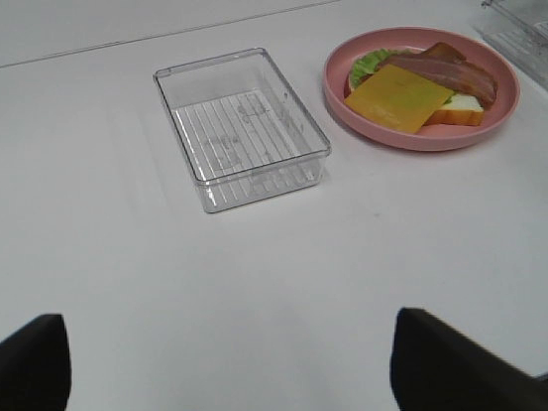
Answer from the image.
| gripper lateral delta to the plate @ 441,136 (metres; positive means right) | 0.219 |
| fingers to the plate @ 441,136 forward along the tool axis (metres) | 0.387 |
